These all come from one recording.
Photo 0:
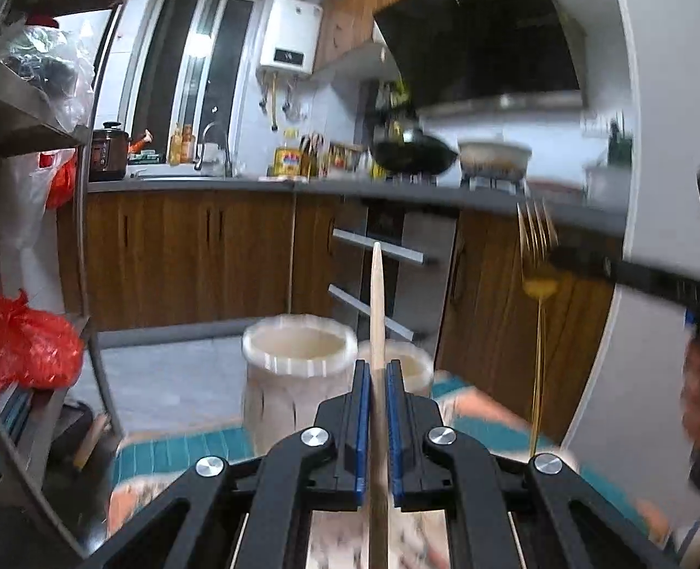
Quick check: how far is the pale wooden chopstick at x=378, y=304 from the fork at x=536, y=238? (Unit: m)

0.117 metres.

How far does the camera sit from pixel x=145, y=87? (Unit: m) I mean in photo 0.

1.585 metres.

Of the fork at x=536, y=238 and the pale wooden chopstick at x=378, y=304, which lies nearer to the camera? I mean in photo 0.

The pale wooden chopstick.

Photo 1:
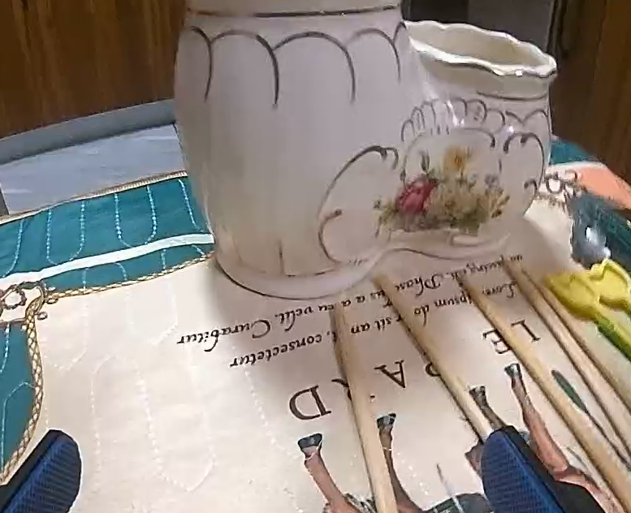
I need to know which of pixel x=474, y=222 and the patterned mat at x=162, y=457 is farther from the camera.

Pixel x=474, y=222.

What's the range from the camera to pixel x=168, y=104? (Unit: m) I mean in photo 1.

1.535 metres.

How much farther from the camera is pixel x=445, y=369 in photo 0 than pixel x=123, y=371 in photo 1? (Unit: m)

0.643 metres.

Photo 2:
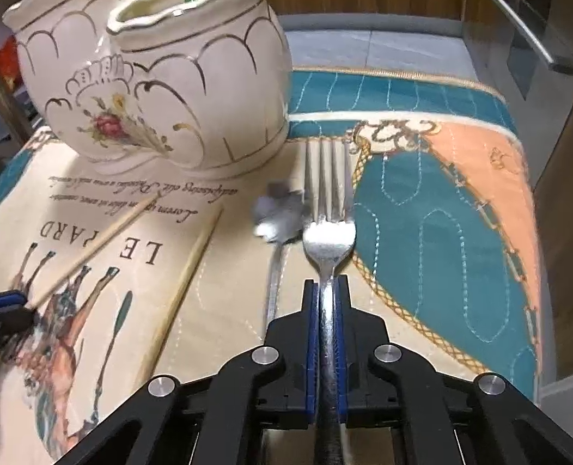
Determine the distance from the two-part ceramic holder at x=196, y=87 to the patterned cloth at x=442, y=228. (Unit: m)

0.123 metres.

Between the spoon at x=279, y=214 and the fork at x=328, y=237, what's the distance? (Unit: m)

0.027 metres.

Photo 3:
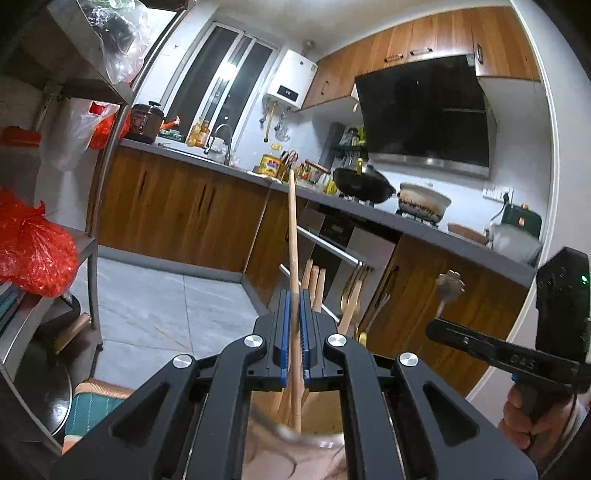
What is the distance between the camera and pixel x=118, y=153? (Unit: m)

0.985 metres.

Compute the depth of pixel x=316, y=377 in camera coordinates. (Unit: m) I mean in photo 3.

0.066 metres.

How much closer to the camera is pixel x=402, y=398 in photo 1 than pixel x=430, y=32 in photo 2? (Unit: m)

1.066 metres.

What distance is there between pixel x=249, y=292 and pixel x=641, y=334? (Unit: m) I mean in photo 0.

1.604 metres.

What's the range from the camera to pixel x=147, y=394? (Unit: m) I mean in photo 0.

1.085 metres.

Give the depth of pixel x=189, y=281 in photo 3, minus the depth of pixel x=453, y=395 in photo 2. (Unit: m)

1.325 metres.

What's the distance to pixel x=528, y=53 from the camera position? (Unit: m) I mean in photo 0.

0.861 metres.

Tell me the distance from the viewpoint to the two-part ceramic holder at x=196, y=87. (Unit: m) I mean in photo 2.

0.126 metres.

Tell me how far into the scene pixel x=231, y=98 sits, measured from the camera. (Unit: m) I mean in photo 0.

1.905 metres.

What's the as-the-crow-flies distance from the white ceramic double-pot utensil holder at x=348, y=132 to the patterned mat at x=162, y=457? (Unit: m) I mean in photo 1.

0.121 metres.

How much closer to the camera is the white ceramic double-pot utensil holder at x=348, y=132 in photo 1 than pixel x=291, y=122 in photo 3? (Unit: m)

1.775 metres.

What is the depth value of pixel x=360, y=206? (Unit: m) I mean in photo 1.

0.180 metres.

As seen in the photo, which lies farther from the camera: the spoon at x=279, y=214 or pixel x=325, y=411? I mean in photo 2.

The spoon at x=279, y=214.

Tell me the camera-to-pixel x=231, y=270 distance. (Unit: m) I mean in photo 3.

1.592 metres.

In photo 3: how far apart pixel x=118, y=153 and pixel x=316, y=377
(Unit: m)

1.508 metres.

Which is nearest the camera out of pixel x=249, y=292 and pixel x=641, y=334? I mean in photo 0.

Pixel x=641, y=334.

